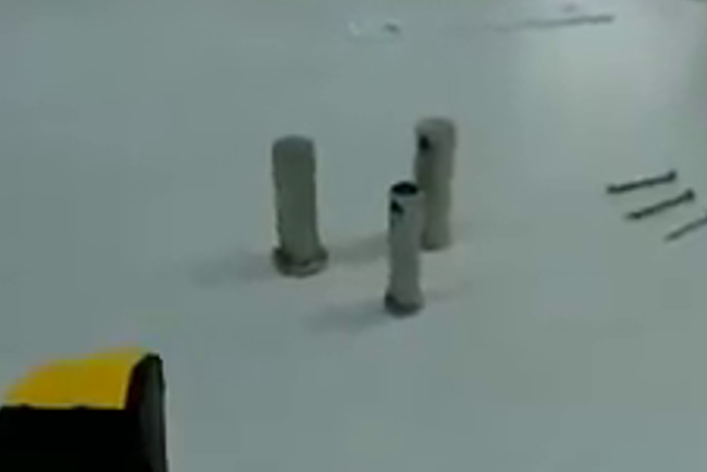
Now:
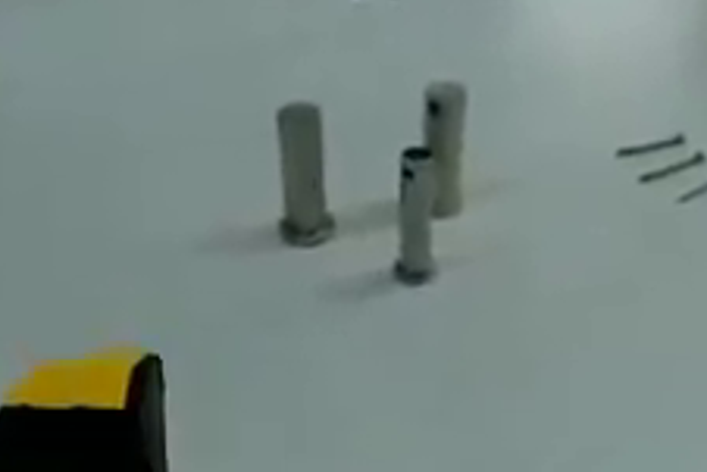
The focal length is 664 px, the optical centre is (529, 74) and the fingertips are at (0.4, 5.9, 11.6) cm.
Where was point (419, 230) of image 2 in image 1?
[409, 263]
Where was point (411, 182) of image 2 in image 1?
[400, 217]
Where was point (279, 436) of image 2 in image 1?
[270, 455]
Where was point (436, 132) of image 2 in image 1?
[426, 168]
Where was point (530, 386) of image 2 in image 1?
[515, 415]
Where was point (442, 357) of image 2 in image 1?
[430, 386]
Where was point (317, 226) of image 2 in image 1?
[311, 257]
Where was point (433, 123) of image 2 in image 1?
[423, 158]
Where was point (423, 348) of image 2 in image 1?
[417, 373]
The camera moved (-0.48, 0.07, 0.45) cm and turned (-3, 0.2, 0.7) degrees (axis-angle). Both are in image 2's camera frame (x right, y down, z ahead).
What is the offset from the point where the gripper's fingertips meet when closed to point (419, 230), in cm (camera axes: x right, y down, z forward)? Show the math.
In image 1: (409, 263)
Lens distortion: small
Corrected for the turn = (409, 263) rotated by (3, -0.2, -0.7) degrees = (410, 227)
Disparity in x = 410 - 419 = -9 px, too small to triangulate
Estimated depth ≈ 26.7 cm
Right of the camera ≈ -4.5 cm
Down from the camera ≈ 6.5 cm
Offset = (right, down, depth) - fingertips = (-4.5, 6.5, 26.7) - (0.4, 5.9, 11.6) = (-4.9, 0.6, 15.1) cm
Is that point where the fingertips would close? no
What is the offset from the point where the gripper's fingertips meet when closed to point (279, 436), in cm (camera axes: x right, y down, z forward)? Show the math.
In image 1: (270, 455)
Lens distortion: too large to triangulate
Estimated depth ≈ 19.4 cm
Right of the camera ≈ -8.7 cm
Down from the camera ≈ 12.6 cm
Offset = (right, down, depth) - fingertips = (-8.7, 12.6, 19.4) - (0.4, 5.9, 11.6) = (-9.1, 6.7, 7.8) cm
Is that point where the fingertips would close? no
